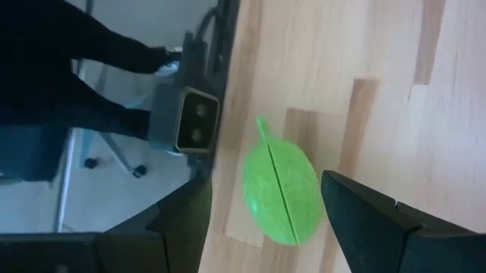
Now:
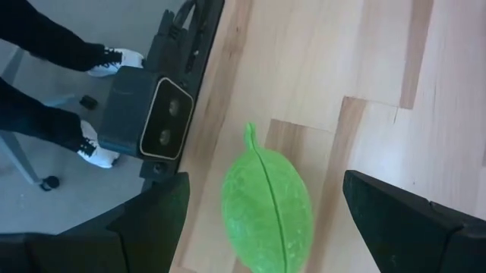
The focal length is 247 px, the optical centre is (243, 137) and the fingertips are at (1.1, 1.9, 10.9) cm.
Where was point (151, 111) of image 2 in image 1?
[181, 118]
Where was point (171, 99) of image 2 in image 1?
[197, 104]
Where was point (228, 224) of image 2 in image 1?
[250, 203]
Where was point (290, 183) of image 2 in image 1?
[293, 168]
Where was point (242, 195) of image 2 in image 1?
[254, 179]
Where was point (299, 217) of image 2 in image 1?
[302, 195]
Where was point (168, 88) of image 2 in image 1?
[193, 97]
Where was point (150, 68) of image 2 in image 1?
[178, 83]
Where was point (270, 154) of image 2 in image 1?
[280, 143]
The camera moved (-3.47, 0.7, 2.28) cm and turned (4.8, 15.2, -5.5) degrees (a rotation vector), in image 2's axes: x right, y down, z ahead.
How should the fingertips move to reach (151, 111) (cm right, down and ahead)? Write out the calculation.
In image 1: (181, 118)
Lens distortion: small
Corrected for the turn = (181, 118) rotated by (-4.8, -15.2, 5.5) degrees = (106, 128)
Shift in x = 106 − 151 = -45 px
Pixels from centre = 106 − 243 = -137 px
Depth = (focal length × move right − pixels from centre × move ahead) ÷ shift = (247 × (-3.47) − (-137) × 2.28) ÷ (-45) = (-857.09 − (-312.36)) ÷ (-45) = -544.73 ÷ (-45) = 12.1 cm
Right of the camera = (x − centre x) × depth ÷ focal length = (151 − 243) × 12.1 ÷ 247 = -4.5 cm
Down from the camera = (y − centre y) × depth ÷ focal length = (111 − 137) × 12.1 ÷ 247 = -1.3 cm
From the fingertips = (right, down, depth) − fingertips = (-4.5, -1.3, 12.1) − (1.1, 1.9, 10.9) = (-5.6, -3.2, 1.2) cm
Between the fingers? no
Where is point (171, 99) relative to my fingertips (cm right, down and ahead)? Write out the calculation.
In image 1: (197, 104)
Lens distortion: small
Corrected for the turn = (197, 104) rotated by (-4.8, -15.2, 5.5) degrees = (127, 115)
Shift in x = 127 − 171 = -44 px
Pixels from centre = 127 − 243 = -116 px
Depth = (focal length × move right − pixels from centre × move ahead) ÷ shift = (247 × (-3.47) − (-116) × 2.28) ÷ (-44) = (-857.09 − (-264.48)) ÷ (-44) = -592.61 ÷ (-44) = 13.5 cm
Right of the camera = (x − centre x) × depth ÷ focal length = (171 − 243) × 13.5 ÷ 247 = -3.9 cm
Down from the camera = (y − centre y) × depth ÷ focal length = (99 − 137) × 13.5 ÷ 247 = -2.1 cm
From the fingertips = (right, down, depth) − fingertips = (-3.9, -2.1, 13.5) − (1.1, 1.9, 10.9) = (-5.0, -4.0, 2.6) cm
Between the fingers? no
